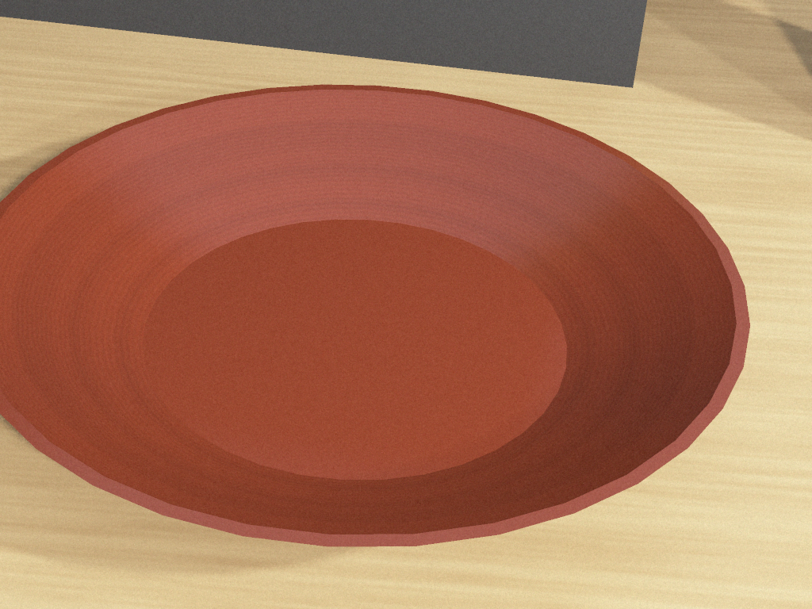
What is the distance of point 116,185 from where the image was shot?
34.7 cm

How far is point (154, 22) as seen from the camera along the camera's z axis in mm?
455

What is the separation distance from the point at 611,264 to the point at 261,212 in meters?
0.093

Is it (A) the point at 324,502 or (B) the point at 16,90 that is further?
(B) the point at 16,90

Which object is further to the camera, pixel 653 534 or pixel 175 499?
pixel 653 534

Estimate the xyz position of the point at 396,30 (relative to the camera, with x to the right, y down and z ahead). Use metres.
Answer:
(-0.003, -0.089, 0.444)

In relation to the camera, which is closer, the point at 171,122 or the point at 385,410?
the point at 385,410

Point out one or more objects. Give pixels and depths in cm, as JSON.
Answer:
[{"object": "plate", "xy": [361, 315], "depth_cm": 32.9}]

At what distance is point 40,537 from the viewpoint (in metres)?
0.272

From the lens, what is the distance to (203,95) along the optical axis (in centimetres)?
42.4

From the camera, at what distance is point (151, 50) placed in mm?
448

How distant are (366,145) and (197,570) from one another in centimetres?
14.7

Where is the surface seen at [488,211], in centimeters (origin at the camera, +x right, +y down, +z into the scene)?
(2.2, -2.5, 36.2)

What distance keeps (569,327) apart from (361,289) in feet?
0.172

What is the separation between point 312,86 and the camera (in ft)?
1.248

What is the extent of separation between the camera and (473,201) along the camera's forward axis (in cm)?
36.4

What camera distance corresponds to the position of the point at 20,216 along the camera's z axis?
12.75 inches

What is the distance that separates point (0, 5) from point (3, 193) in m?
0.116
